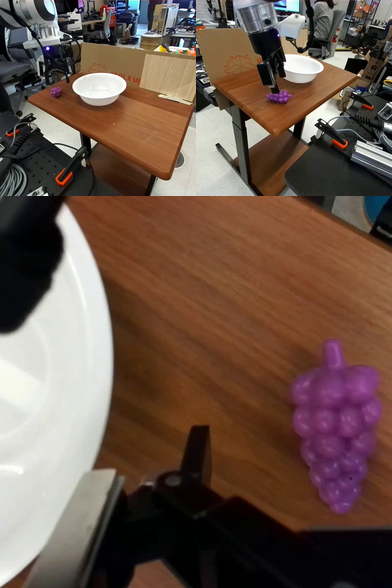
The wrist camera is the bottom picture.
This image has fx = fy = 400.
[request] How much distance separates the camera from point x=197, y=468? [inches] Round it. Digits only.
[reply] 5
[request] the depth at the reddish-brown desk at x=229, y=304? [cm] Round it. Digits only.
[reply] 22
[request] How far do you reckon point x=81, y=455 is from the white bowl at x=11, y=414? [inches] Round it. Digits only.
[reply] 4
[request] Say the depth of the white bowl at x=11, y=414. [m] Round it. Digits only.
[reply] 0.25
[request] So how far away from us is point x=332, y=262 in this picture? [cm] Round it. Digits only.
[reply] 21
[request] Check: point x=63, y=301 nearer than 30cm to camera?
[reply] yes
